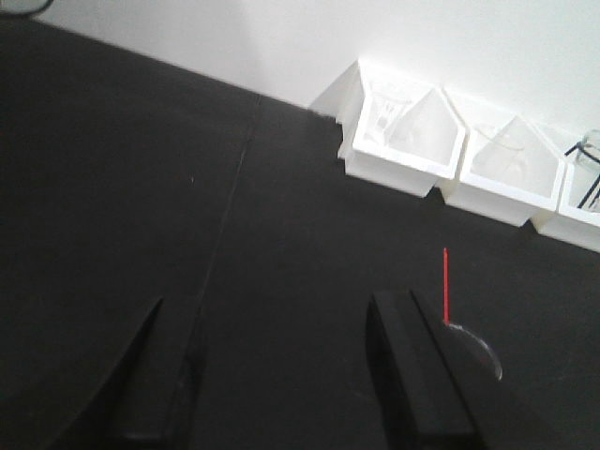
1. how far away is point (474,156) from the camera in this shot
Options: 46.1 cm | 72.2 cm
72.2 cm
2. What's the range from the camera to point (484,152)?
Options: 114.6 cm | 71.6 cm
71.6 cm
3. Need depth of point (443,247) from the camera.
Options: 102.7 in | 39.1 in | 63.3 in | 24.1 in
24.1 in
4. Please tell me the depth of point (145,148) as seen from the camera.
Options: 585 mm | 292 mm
585 mm
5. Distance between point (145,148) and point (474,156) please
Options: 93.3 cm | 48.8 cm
48.8 cm
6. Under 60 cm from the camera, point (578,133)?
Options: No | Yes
No
